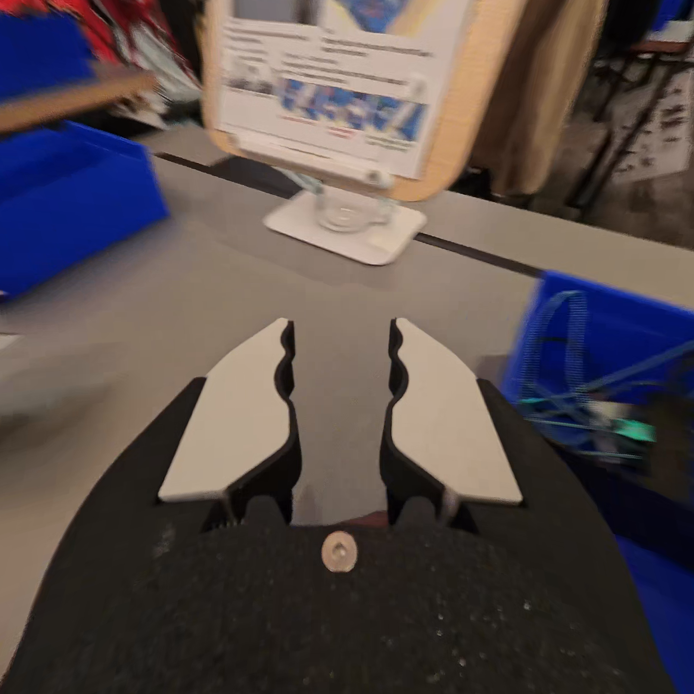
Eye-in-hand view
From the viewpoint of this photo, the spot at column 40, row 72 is 0.622 m away.
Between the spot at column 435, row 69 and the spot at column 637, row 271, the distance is 0.379 m.
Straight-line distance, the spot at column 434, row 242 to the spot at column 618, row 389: 0.294 m.
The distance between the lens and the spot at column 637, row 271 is 0.418 m.
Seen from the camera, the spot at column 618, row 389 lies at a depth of 0.281 m.
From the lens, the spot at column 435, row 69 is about 0.275 m away.
